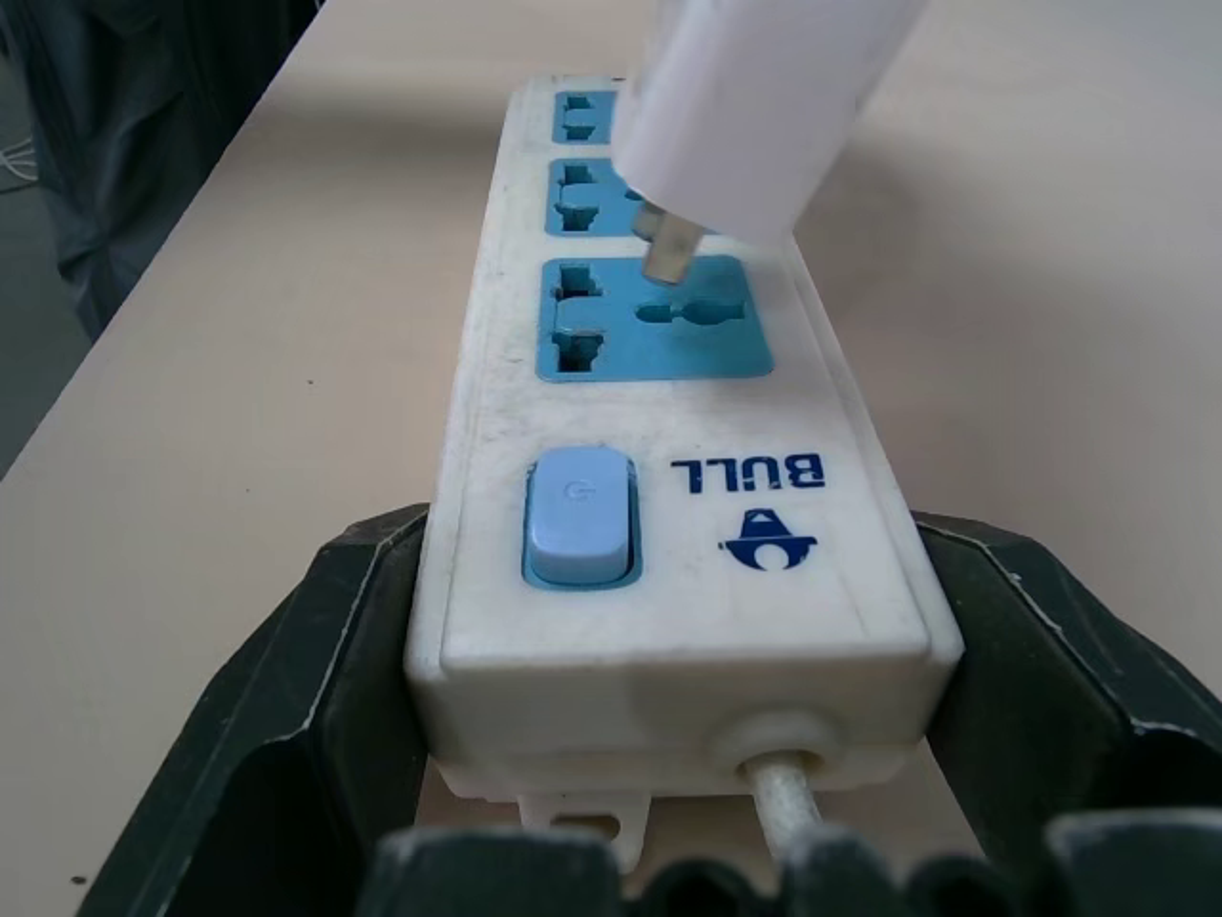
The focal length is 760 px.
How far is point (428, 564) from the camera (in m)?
0.08
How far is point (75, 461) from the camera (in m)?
0.13
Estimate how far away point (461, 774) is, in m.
0.08
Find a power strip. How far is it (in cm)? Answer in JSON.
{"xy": [676, 587], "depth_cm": 7.5}
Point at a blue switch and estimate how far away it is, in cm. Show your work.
Pixel: (579, 501)
Edges: (527, 516), (629, 516)
Span in the image = 629 - 527 = 102 px
Physical span ≈ 1.0 cm
Distance from the camera = focal length · physical span / span in the image = 760 · 1.0 / 102 = 7.5 cm
